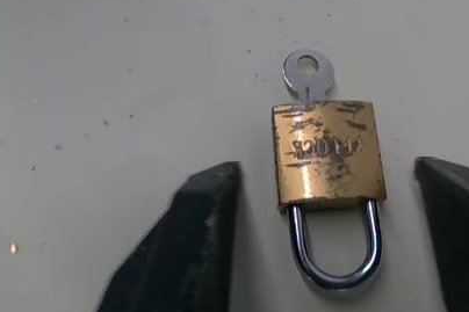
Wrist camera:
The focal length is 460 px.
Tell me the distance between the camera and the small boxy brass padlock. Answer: 10.3 centimetres.
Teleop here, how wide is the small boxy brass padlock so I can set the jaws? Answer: 2.4 centimetres.
